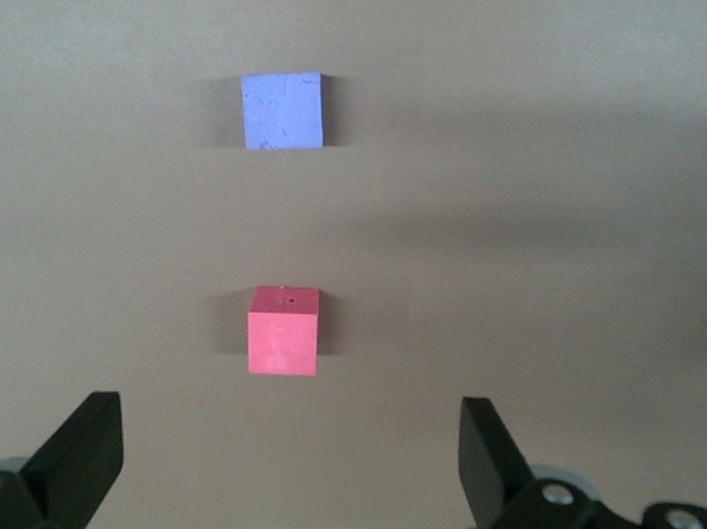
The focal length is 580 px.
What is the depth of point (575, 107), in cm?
51.0
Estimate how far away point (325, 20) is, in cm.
49.4
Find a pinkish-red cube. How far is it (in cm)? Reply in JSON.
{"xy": [285, 313], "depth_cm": 50.0}
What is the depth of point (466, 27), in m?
0.495
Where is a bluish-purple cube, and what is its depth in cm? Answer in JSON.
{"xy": [282, 102], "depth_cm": 45.2}
